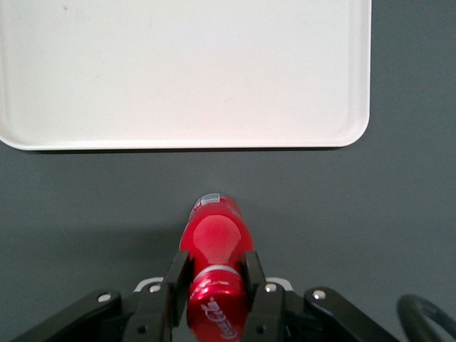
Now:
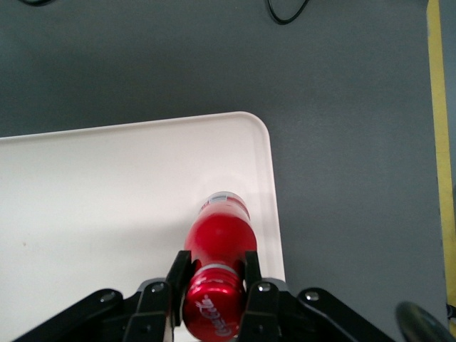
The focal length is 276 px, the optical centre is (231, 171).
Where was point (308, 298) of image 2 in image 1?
on the gripper
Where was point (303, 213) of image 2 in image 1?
[394, 24]
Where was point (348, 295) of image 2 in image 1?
[426, 120]
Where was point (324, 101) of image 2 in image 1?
out of view
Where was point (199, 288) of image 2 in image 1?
moved
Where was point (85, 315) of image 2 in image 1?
on the gripper
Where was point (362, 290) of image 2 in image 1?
[440, 117]
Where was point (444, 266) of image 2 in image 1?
out of view
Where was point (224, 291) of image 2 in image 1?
moved
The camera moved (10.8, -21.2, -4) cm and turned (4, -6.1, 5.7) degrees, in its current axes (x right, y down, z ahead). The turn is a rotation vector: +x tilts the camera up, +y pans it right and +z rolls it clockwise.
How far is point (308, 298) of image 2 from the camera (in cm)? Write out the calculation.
In image 1: it moves with the camera, so can't triangulate
Depth ≈ 9.9 cm
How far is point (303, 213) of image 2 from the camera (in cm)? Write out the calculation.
In image 1: (394, 24)
Lens distortion: small
Corrected for the turn = (394, 24) rotated by (-4, 6.1, -5.7) degrees = (414, 22)
Shift in y = 22 - 213 = -191 px
Pixels from centre = 22 - 171 = -149 px
Depth = (focal length × move down - pixels from centre × move ahead) / shift = (276 × (-21.2) - (-149) × (-4)) / (-191) = (-5851.2 - 596) / (-191) = -6447.2 / (-191) = 33.8 cm
